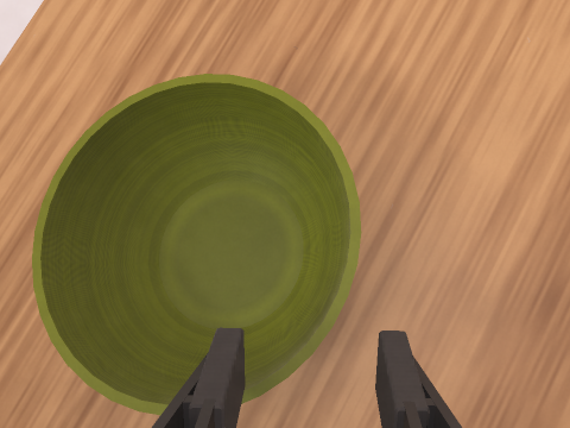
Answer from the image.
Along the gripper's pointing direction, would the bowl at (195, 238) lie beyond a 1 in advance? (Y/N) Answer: Y
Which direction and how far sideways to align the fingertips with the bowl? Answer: left: 1.7 in
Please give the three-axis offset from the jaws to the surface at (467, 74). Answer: right: 2.3 in; up: 2.8 in; forward: 3.0 in
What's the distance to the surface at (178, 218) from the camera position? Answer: about 7.8 in
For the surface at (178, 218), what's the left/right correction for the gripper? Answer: left: 2.0 in
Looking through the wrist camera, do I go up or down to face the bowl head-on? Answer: up
